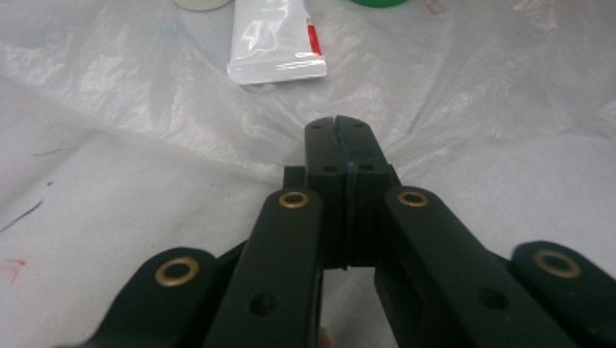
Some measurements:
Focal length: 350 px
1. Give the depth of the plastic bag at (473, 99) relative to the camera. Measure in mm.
116 millimetres
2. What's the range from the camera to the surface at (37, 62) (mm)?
129 millimetres
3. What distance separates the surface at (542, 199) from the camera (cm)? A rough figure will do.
10 centimetres
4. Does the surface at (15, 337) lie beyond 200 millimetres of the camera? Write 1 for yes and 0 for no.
0
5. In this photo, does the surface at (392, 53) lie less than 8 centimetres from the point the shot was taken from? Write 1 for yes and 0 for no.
0
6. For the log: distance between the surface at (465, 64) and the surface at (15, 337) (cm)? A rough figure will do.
16 centimetres
